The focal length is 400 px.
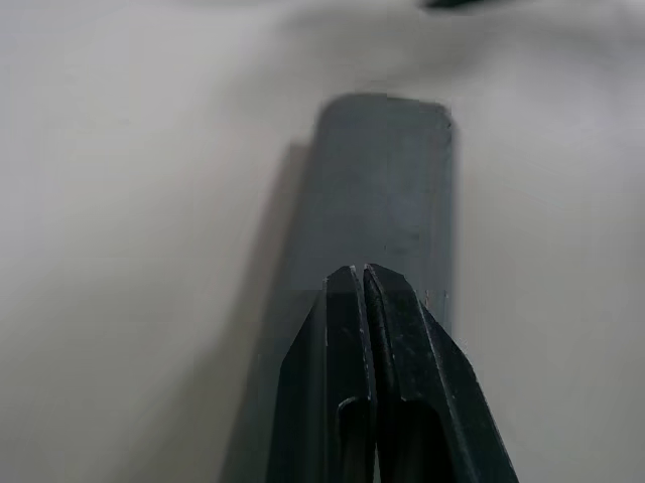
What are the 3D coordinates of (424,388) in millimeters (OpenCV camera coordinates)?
(15, 21, 58)

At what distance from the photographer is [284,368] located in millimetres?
64

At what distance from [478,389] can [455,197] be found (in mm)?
106

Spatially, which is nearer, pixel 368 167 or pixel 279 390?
pixel 279 390

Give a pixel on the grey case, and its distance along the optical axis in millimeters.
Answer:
[388, 191], 118 millimeters

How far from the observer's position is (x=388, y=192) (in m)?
0.118

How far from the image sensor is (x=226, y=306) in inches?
5.54

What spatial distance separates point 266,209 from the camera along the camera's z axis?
0.164 m

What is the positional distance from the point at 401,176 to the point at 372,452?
8.2 centimetres

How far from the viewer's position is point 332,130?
13.0cm

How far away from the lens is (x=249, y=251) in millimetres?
154

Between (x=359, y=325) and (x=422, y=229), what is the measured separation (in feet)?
0.175

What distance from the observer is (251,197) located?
0.551ft

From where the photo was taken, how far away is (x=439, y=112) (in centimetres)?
13.7

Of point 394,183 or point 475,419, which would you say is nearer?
point 475,419

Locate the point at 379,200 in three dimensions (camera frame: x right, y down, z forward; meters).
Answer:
(0.016, -0.013, 0.117)
